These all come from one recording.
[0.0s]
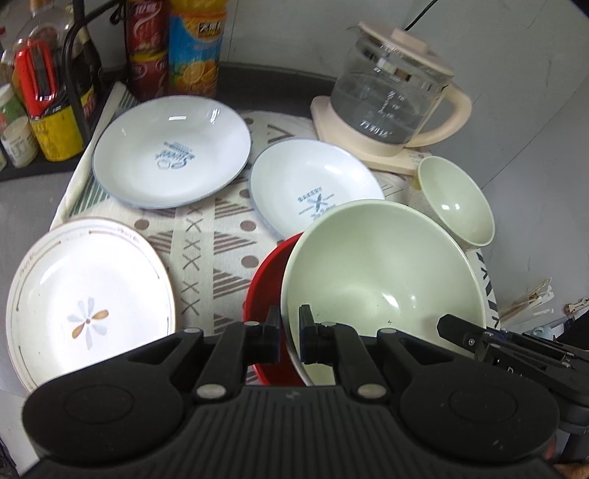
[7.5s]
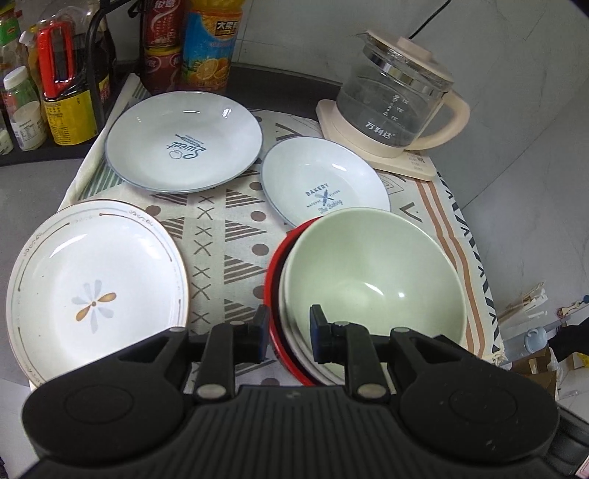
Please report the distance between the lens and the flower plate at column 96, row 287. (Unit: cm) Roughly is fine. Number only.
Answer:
21
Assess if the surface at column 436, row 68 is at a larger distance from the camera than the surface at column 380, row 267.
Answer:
Yep.
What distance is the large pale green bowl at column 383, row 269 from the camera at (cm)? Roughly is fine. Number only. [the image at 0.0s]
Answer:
21
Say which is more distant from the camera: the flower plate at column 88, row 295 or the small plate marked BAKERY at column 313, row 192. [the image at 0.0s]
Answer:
small plate marked BAKERY
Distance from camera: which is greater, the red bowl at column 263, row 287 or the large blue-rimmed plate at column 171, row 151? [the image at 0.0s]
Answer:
large blue-rimmed plate
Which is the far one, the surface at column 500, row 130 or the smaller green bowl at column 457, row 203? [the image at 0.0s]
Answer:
surface at column 500, row 130
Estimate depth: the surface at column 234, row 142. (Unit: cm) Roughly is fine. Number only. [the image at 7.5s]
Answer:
34
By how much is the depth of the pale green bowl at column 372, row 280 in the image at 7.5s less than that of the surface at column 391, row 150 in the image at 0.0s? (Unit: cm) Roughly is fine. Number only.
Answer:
13
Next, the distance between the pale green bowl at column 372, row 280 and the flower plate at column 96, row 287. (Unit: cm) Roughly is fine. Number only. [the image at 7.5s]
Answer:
26
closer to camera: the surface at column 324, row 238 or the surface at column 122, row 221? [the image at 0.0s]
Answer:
surface at column 324, row 238
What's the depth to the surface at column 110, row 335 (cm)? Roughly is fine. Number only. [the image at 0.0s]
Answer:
20
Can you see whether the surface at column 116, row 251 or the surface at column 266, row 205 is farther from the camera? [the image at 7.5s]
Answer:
surface at column 266, row 205
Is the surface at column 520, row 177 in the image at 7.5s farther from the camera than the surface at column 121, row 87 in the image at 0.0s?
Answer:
Yep.
